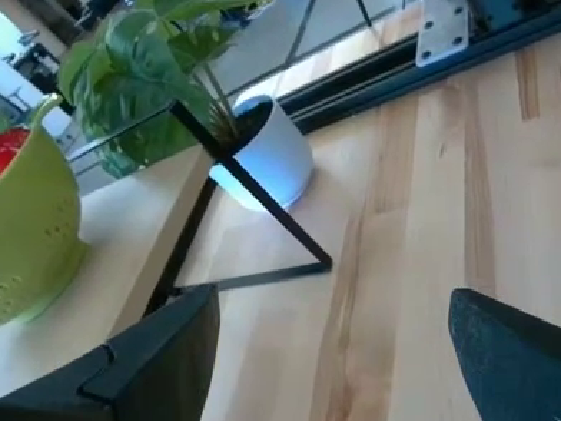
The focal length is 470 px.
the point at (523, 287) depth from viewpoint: 26.2 cm.
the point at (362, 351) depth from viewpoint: 30.2 cm.
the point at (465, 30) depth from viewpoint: 41.7 cm.
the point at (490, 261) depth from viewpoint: 28.5 cm.
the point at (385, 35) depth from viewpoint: 54.7 cm.
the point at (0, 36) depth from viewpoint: 460.7 cm.
